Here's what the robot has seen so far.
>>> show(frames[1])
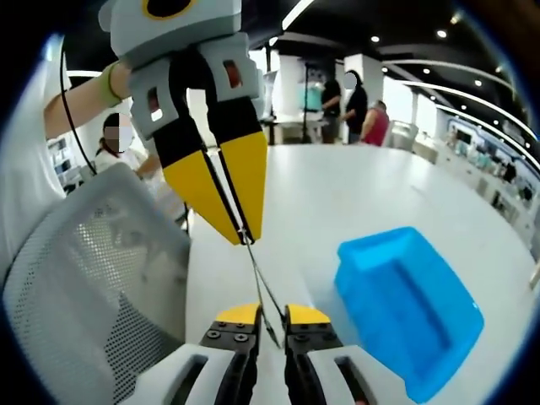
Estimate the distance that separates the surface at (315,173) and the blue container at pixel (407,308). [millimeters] 386 millimeters.
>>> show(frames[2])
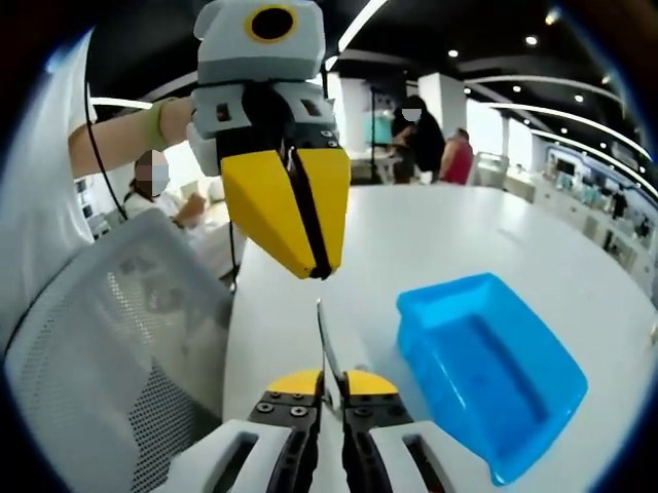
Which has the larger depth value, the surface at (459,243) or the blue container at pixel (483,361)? The surface at (459,243).
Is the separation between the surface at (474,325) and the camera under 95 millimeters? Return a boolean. False
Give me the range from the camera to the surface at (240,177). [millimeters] 63 millimeters.
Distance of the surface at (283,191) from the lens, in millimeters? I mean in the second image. 67 millimeters.
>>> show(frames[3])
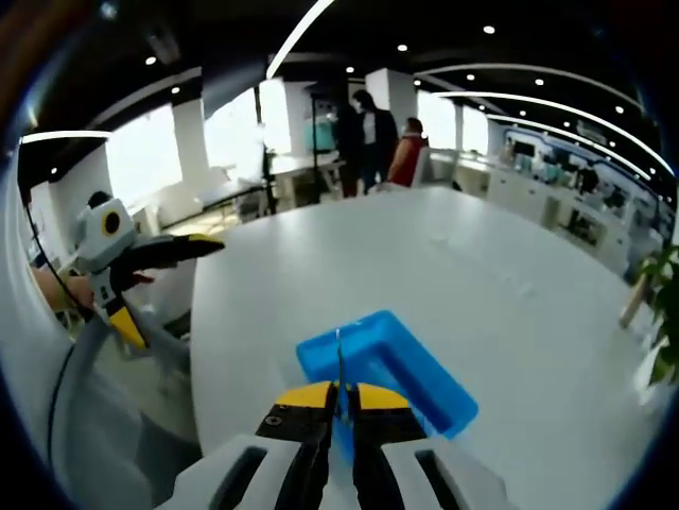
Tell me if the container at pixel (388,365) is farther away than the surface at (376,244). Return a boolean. False
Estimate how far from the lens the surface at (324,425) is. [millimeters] 63 millimeters.
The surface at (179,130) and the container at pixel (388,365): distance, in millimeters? 4435 millimeters.
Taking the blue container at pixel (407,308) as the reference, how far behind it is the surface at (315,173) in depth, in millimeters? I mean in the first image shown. 317 millimeters.
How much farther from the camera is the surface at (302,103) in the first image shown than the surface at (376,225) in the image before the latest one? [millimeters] 1210 millimeters.
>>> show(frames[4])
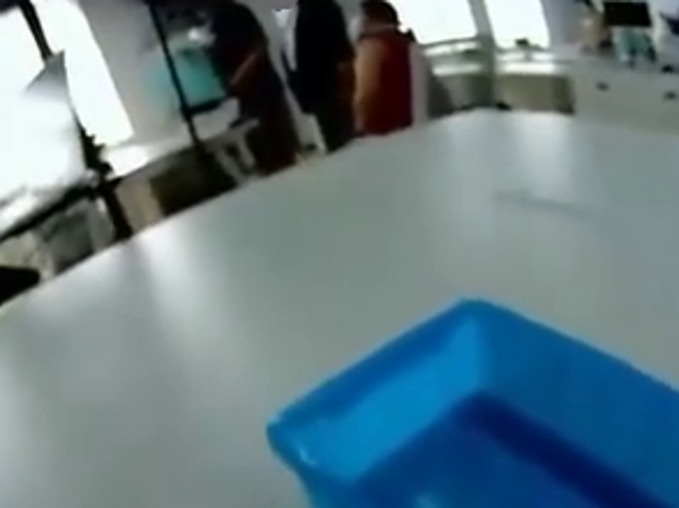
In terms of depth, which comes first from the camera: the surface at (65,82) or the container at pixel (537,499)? The container at pixel (537,499).
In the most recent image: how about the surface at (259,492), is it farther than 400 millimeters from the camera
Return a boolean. False
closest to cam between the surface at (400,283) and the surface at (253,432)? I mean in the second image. The surface at (253,432).
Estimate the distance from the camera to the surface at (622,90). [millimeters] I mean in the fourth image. 2069 millimeters.
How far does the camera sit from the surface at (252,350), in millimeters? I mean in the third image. 293 millimeters.
